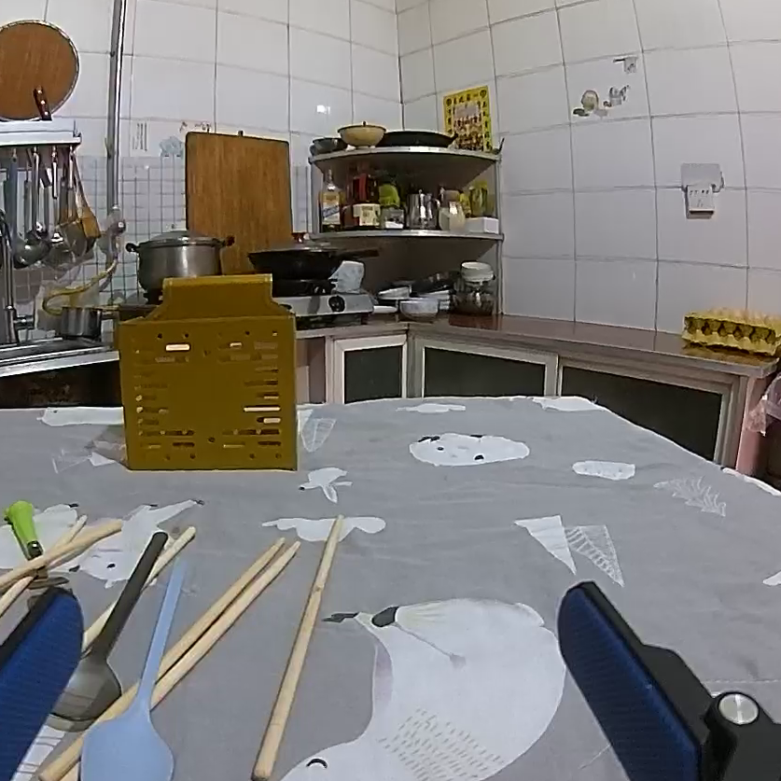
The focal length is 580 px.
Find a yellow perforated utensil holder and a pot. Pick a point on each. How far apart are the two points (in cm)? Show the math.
Yellow perforated utensil holder: pixel (209, 364), depth ≈ 46.9 cm
Pot: pixel (177, 254), depth ≈ 151.1 cm
Difference across the image ≈ 50.6 cm
Depth difference = 151.1 - 46.9 = 104.2 cm
Straight-line distance = √(difference across the image² + depth difference²) = √(50.6² + 104.2²) = 115.8 cm
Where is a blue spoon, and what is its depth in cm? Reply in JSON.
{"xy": [126, 760], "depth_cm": 17.0}
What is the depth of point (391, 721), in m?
0.199
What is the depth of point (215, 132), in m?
1.872
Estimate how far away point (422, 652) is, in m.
0.240
